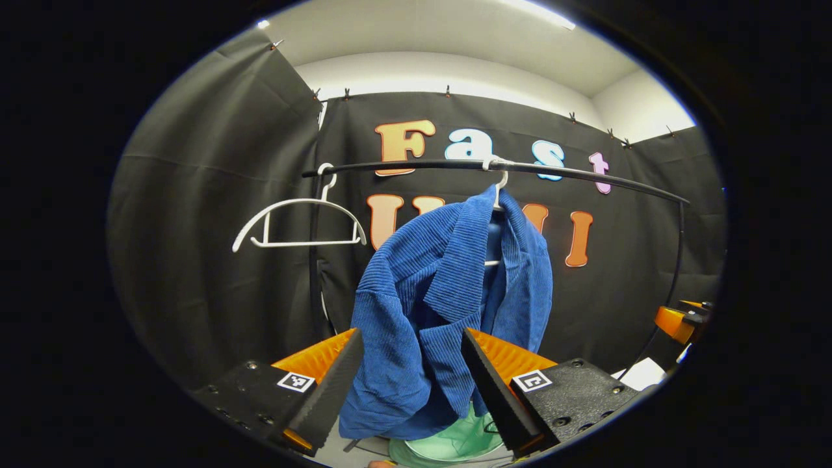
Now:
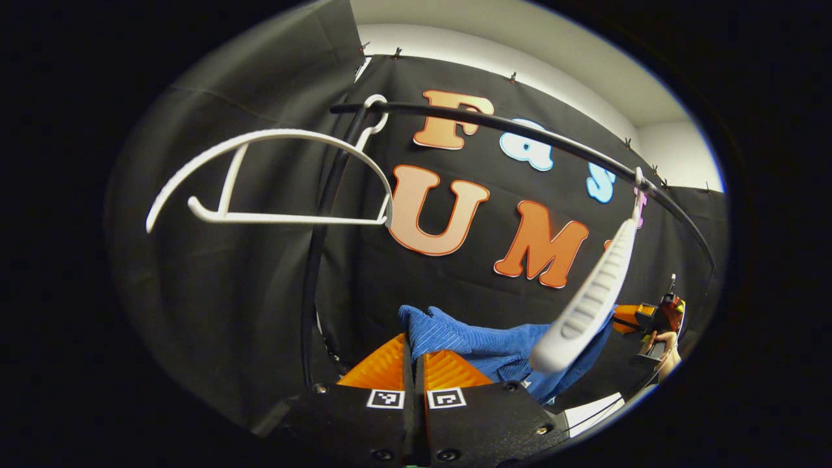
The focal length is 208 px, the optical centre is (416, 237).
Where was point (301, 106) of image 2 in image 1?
[282, 163]
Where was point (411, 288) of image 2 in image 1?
hidden
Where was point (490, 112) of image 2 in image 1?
[432, 132]
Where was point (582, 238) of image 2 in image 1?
[543, 216]
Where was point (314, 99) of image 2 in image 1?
[291, 154]
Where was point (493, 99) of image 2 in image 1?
[433, 119]
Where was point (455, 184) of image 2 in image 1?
[416, 201]
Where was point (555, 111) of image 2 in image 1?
[491, 112]
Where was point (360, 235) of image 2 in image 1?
[355, 257]
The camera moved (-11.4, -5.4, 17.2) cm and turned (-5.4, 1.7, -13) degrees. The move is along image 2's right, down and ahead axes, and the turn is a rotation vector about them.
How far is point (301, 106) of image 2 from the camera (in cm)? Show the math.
Same point in image 1: (282, 163)
Lens distortion: too large to triangulate
Depth by eye ≈ 46.8 cm
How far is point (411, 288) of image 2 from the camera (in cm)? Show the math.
Same point in image 1: hidden, so can't triangulate
Depth by eye ≈ 77.9 cm
